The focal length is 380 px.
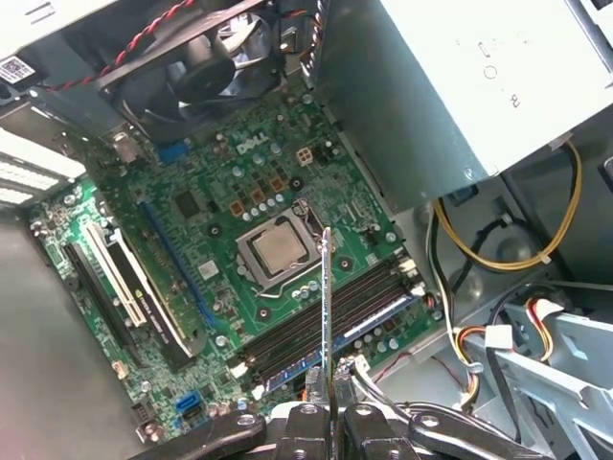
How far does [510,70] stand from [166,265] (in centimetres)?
23.2

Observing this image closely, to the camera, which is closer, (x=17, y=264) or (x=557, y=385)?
(x=557, y=385)

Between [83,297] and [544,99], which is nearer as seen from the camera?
[544,99]

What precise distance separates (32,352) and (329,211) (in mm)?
221

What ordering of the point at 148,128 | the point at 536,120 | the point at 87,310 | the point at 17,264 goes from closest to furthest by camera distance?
the point at 536,120, the point at 148,128, the point at 17,264, the point at 87,310

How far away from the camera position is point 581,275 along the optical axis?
0.977ft

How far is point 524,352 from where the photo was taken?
1.044 ft

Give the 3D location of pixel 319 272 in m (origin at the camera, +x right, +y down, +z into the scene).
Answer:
(0.011, 0.030, 0.303)

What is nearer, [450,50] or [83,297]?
[450,50]

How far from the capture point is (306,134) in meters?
0.311

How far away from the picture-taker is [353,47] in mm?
220

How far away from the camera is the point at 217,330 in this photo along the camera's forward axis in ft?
0.972

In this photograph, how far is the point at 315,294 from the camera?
0.302 meters

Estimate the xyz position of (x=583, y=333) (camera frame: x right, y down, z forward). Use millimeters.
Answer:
(173, 61, 232)

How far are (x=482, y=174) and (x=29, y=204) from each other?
0.317 m

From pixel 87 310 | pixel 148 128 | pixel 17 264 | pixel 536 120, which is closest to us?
pixel 536 120

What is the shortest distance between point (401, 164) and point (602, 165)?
0.108 m

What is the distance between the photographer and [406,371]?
0.315 meters

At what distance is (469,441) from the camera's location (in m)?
0.087

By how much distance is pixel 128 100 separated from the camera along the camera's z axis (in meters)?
0.195

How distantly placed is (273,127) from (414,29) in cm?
15.8

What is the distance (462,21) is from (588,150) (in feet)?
0.415

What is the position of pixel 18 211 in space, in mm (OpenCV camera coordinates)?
(-220, -18, 288)
